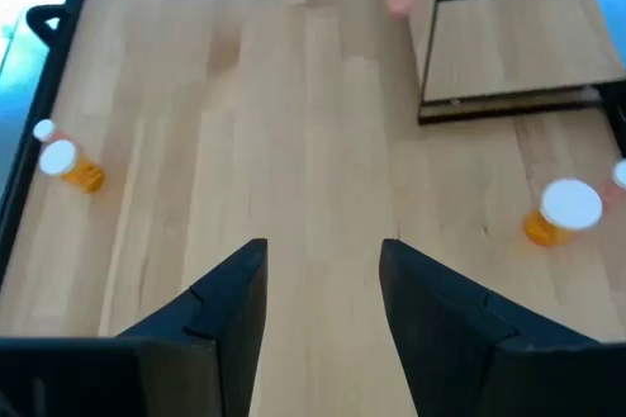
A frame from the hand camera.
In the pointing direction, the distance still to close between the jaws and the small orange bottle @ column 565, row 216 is 22.2 centimetres.
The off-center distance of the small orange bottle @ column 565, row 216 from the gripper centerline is 22.6 centimetres right.
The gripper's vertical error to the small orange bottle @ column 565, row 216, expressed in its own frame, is 8.1 centimetres down.
